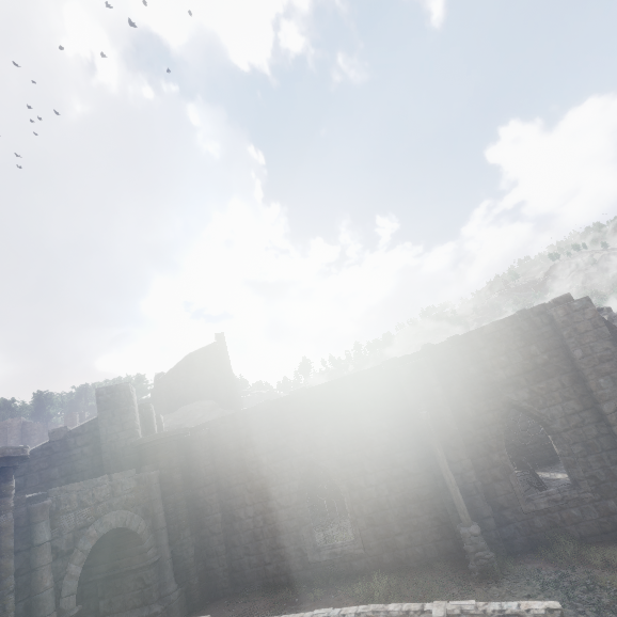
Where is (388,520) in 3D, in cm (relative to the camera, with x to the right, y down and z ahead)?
(278, 751, 1195)

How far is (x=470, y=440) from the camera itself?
11960 millimetres

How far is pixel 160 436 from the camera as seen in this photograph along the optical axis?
13566mm

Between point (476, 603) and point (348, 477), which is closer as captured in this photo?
point (476, 603)

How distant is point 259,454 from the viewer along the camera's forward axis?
1383 centimetres

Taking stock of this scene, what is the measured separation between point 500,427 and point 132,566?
13.3 m

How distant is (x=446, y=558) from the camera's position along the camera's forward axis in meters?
11.2

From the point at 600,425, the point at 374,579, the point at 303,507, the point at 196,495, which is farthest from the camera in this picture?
the point at 196,495

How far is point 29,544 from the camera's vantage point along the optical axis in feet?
26.9

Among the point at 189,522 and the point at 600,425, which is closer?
the point at 600,425

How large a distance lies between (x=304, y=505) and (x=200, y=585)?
4834 mm

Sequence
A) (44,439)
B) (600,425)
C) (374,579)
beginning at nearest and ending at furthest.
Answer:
(374,579), (600,425), (44,439)

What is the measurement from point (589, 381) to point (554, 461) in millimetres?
10905

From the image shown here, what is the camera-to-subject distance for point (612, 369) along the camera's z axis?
11.1m

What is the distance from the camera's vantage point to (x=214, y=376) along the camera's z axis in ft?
158

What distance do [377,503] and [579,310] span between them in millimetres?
9644

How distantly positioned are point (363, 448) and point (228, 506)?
600 cm

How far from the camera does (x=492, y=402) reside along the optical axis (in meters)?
12.0

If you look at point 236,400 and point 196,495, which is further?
point 236,400

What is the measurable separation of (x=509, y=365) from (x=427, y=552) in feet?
22.8

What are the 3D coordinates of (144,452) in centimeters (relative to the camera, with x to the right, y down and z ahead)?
(-675, 598, 1383)

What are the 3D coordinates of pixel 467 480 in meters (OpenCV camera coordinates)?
(5.27, 5.80, 11.40)

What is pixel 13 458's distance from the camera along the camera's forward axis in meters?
8.07
